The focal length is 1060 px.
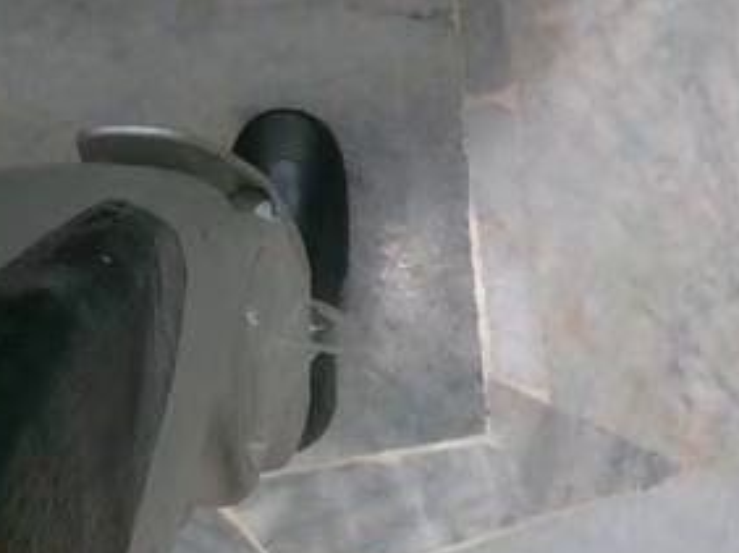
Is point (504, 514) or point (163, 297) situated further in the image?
point (504, 514)

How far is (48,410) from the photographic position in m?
0.072

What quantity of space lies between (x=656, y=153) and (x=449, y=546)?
0.273 meters

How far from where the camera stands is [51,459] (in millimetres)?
71

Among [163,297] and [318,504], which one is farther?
[318,504]

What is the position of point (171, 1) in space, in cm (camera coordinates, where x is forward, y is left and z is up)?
(61.8, 11.6, 16.0)

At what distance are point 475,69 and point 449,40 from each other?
0.023 m

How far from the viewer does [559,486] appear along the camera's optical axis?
667 mm

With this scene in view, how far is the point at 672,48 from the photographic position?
0.612m

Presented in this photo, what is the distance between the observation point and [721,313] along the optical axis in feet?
2.104

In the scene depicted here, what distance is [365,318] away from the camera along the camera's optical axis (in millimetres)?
652

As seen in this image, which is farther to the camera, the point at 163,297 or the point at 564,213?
the point at 564,213

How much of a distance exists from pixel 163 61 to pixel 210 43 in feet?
0.097

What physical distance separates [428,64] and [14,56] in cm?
24.1

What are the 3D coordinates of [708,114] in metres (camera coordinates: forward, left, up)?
(0.619, -0.200, 0.096)

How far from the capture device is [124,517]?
91mm

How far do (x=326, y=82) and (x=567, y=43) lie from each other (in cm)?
14.3

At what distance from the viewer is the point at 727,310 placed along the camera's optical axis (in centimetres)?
64.1

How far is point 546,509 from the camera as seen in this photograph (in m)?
0.671

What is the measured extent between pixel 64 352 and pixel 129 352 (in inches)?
0.51

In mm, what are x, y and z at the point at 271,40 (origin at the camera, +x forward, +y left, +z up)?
(620, 58, 138)
